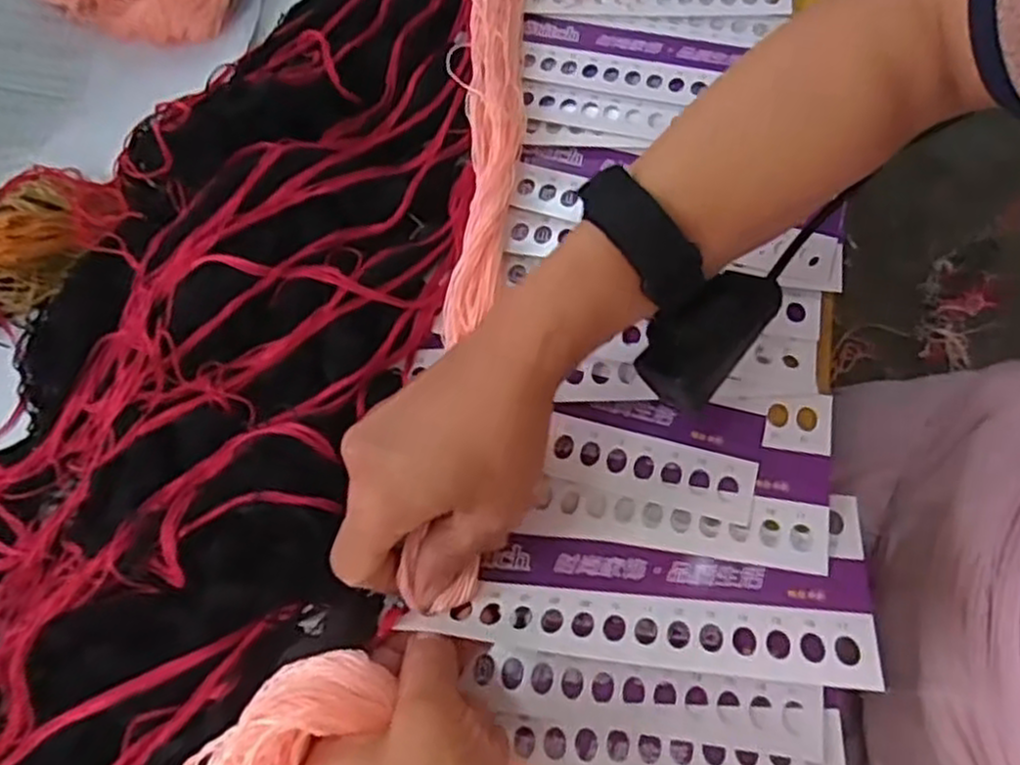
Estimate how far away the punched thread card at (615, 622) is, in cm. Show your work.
Edge pixels: (403, 625), (880, 665)
Actual size ≈ 20.7 cm
Size in pixels = √((880 − 403)² + (665 − 625)²) = 479 px
Focal length ≈ 750 px
Distance from the camera = focal length × actual size / size in pixels = 750 × 20.7 / 479 = 32.4 cm
